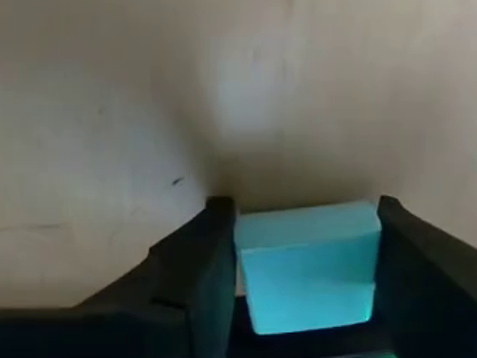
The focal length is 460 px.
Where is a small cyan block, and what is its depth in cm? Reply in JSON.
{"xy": [307, 264], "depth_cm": 9.4}
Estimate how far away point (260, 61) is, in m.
0.079
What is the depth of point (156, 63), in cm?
7.6
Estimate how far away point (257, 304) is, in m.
0.101
